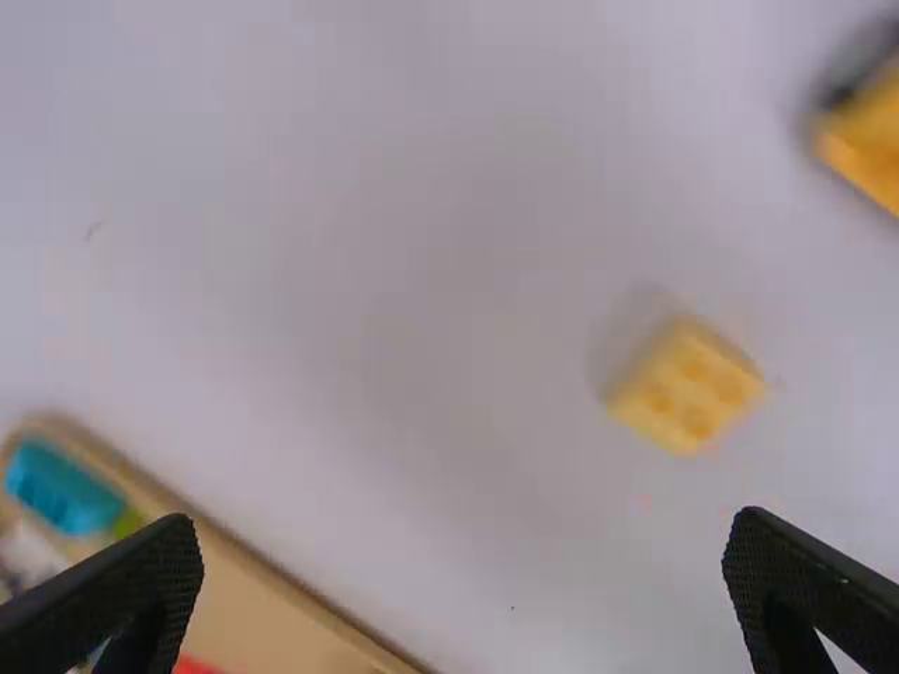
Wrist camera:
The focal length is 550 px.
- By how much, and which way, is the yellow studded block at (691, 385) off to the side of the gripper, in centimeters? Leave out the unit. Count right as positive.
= +7.7
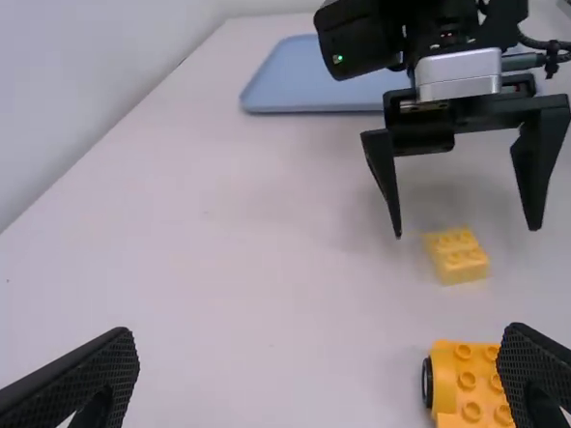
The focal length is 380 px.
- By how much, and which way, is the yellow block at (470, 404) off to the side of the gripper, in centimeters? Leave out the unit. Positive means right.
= +8.0
